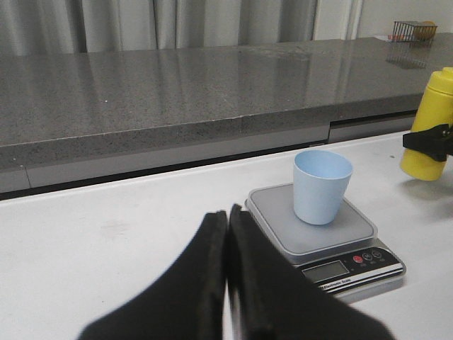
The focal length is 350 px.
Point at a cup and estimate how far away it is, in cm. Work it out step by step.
Location: (323, 196)
Opposite edges: (322, 150), (322, 224)
Size in the image = 224 − 150 = 74 px
True size ≈ 10.1 cm
Depth = focal length × true size / size in the image = 350 × 10.1 / 74 = 47.8 cm
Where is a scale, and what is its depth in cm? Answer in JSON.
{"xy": [340, 255], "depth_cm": 44.8}
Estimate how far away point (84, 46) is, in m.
1.081
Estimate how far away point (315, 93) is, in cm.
78.1
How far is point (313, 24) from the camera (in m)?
1.307
